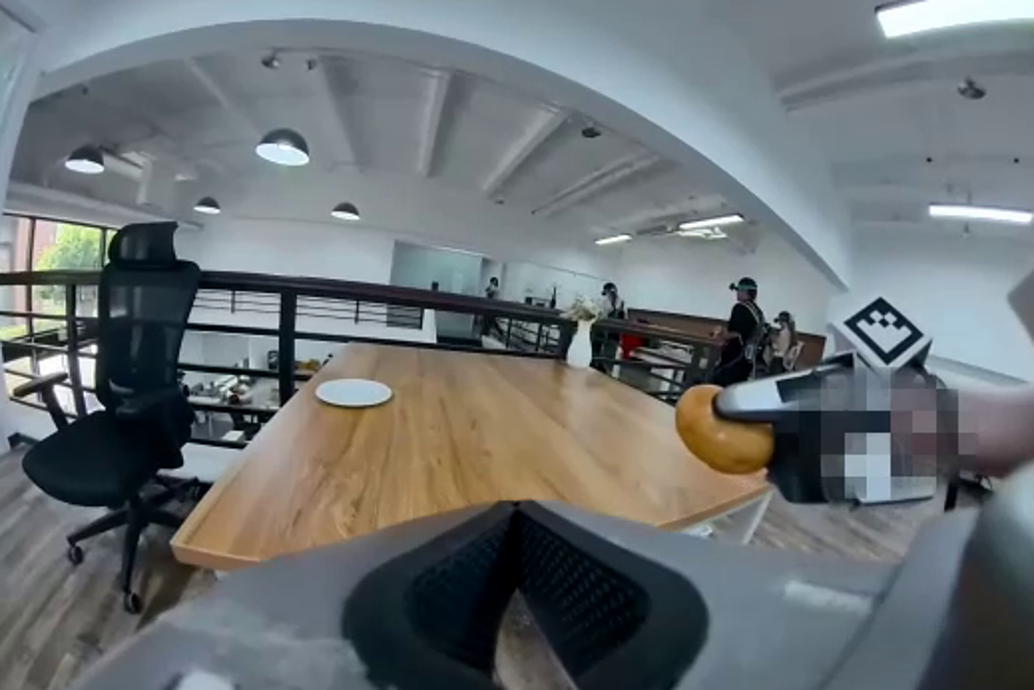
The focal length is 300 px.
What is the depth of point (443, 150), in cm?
486.7
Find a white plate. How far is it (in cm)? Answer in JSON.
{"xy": [355, 397], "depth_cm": 56.8}
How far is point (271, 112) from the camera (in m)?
3.29
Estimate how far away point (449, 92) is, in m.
3.29
